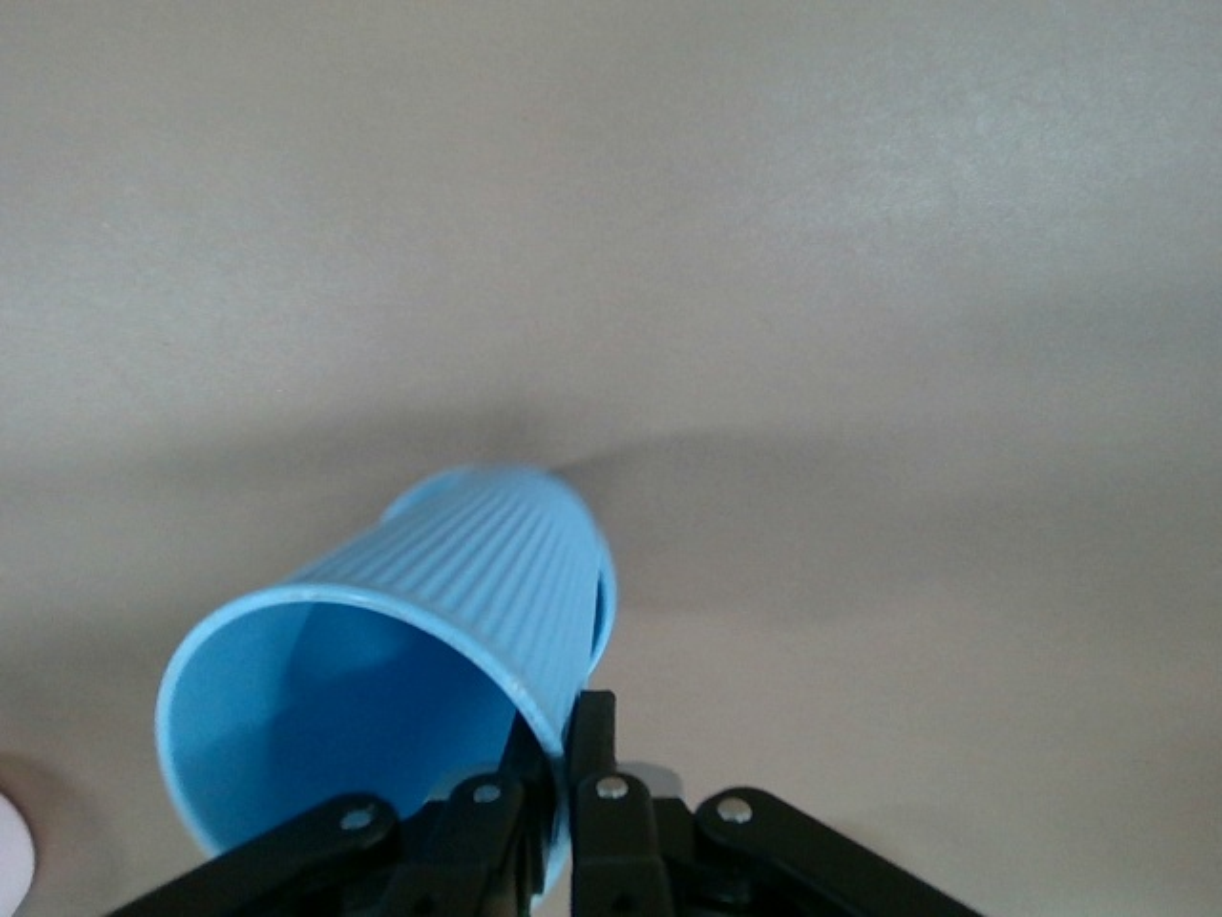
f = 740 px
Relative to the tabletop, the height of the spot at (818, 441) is 0 inches.
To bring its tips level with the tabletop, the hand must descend 7 inches.
